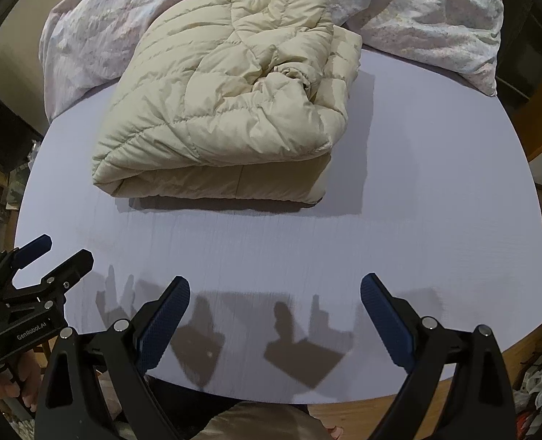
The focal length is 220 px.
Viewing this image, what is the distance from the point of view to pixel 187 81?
136 millimetres

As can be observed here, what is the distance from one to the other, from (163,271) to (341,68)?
0.25m

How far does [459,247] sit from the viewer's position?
167mm

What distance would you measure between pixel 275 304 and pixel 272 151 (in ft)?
0.39

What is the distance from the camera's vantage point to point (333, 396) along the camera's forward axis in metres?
0.14

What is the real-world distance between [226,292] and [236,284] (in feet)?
0.04

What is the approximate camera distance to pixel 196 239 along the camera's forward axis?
19.6 centimetres

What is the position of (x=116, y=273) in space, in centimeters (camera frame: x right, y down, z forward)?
(-16.8, 5.8, 19.7)

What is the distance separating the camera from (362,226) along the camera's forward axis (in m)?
0.18

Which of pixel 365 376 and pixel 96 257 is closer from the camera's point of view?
pixel 365 376

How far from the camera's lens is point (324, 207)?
19.3 cm

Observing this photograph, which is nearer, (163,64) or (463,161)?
(163,64)

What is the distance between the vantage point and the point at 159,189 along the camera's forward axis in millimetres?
184

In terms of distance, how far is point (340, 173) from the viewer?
0.20m

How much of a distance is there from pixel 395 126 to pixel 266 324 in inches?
9.67

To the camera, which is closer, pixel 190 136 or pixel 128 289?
pixel 190 136

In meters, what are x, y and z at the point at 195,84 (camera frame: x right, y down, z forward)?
(-0.055, -0.097, 0.134)
